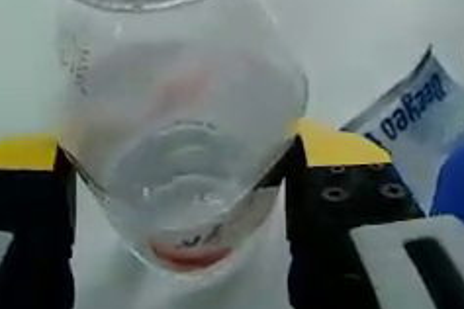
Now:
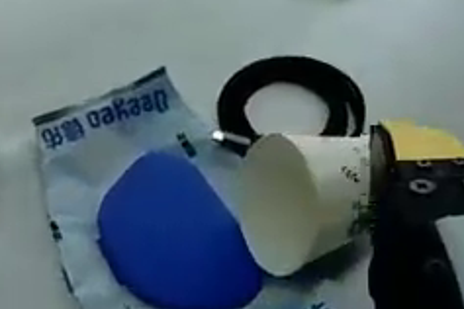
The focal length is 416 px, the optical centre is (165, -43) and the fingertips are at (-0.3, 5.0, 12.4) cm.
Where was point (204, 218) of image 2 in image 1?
out of view
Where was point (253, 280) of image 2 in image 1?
out of view
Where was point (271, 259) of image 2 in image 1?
out of view
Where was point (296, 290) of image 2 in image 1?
out of view
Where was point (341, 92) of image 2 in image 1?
out of view
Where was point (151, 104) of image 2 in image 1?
[432, 93]
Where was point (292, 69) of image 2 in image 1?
out of view
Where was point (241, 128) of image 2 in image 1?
out of view
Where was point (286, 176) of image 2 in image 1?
out of view
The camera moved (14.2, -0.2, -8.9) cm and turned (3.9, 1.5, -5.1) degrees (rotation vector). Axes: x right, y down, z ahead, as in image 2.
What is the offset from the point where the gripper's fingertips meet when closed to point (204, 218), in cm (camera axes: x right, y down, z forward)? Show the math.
In image 1: out of view, so can't triangulate
Depth ~ 20.0 cm
Right of the camera ~ 2.2 cm
Down from the camera ~ 14.7 cm
From the fingertips = (right, down, depth) - fingertips = (2.2, 14.7, 20.0) - (-0.3, 5.0, 12.4) = (2.5, 9.7, 7.6) cm
Between the fingers? no
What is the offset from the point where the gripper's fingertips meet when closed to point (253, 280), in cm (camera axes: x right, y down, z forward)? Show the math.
In image 1: out of view, so can't triangulate
Depth ~ 16.4 cm
Right of the camera ~ 4.6 cm
Down from the camera ~ 16.8 cm
From the fingertips = (right, down, depth) - fingertips = (4.6, 16.8, 16.4) - (-0.3, 5.0, 12.4) = (4.9, 11.8, 4.0) cm
Between the fingers? no
